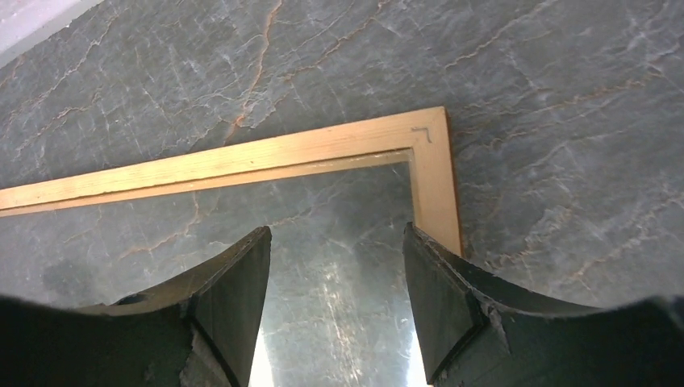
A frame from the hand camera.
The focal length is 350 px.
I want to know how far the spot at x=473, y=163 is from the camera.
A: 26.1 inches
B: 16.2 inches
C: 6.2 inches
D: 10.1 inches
C
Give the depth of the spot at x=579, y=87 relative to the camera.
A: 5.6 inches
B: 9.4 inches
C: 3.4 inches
A
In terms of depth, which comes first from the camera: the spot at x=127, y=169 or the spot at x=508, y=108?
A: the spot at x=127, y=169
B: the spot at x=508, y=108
B
